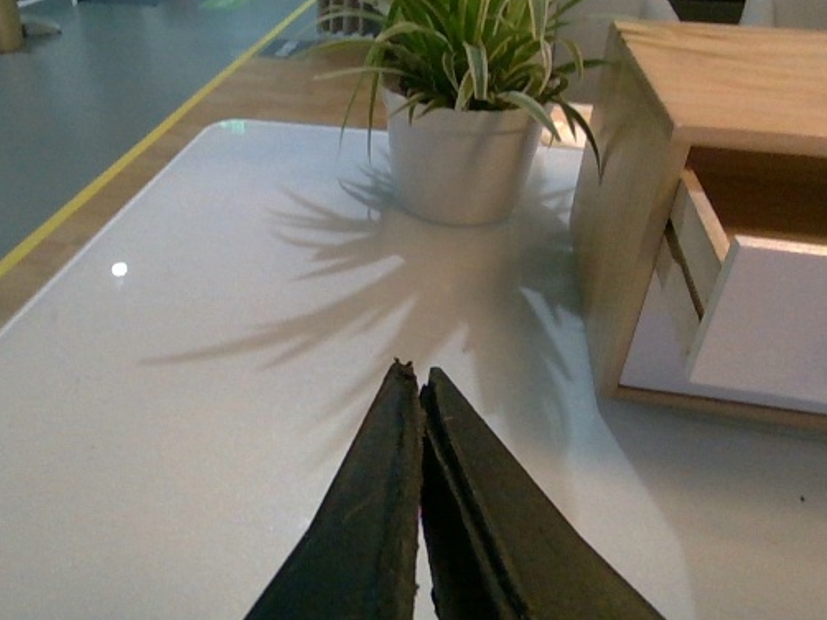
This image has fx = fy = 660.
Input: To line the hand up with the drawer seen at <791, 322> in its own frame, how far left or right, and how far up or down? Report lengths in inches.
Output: right: 7.2; down: 4.0
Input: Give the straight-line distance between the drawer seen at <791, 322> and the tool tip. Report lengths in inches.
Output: 10.2
